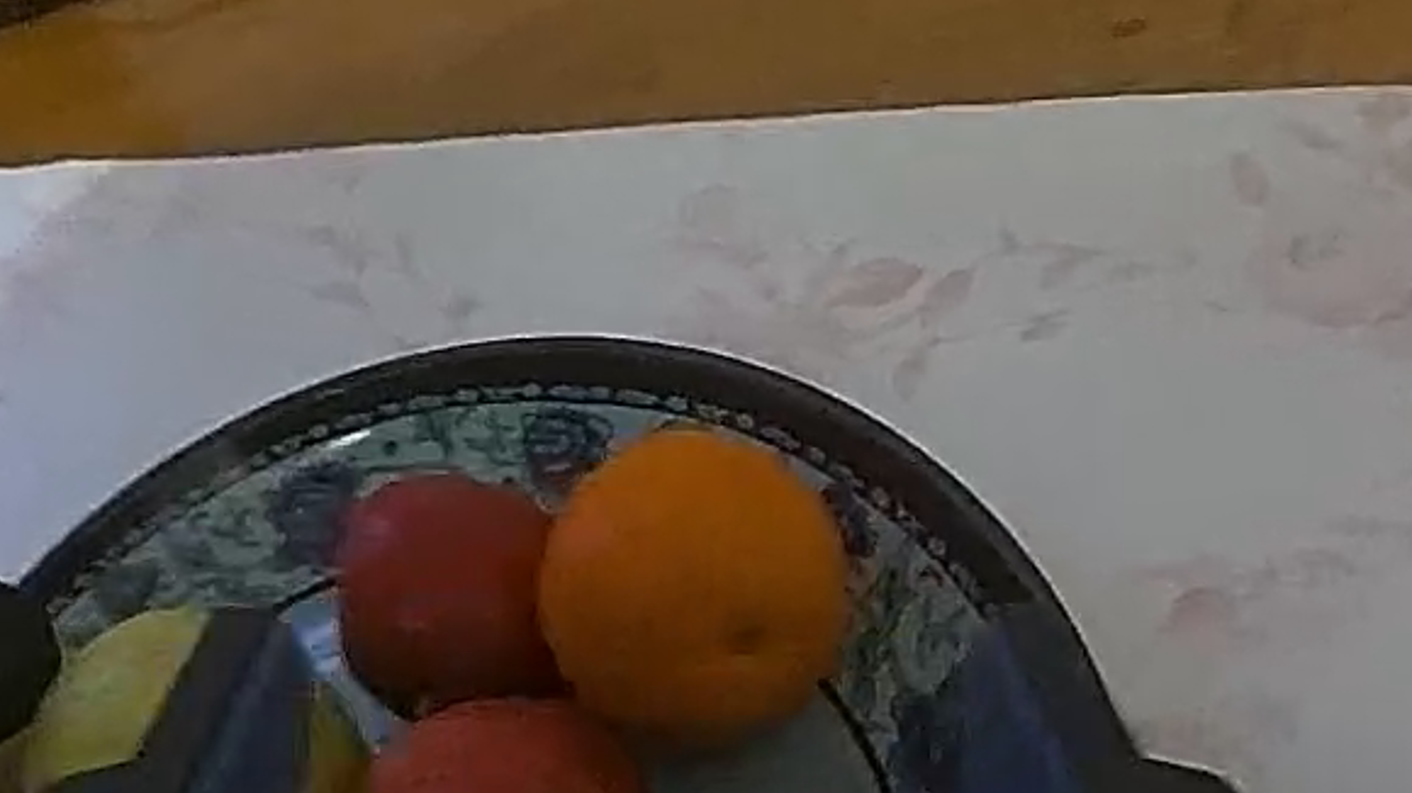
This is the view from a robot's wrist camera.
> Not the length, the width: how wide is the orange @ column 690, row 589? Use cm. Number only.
3.3
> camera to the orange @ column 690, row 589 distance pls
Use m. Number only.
0.152
